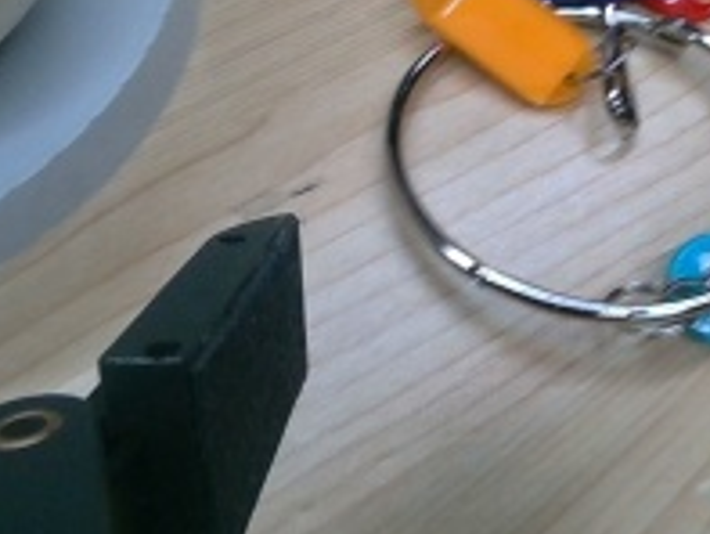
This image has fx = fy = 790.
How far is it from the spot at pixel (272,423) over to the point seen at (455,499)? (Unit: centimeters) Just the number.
5.6
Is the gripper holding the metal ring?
No
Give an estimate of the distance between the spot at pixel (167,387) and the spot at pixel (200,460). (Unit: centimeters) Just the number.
0.7
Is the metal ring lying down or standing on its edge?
Lying down
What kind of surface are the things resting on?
A light wooden surface
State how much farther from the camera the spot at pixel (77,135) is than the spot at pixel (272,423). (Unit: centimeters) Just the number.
6.9
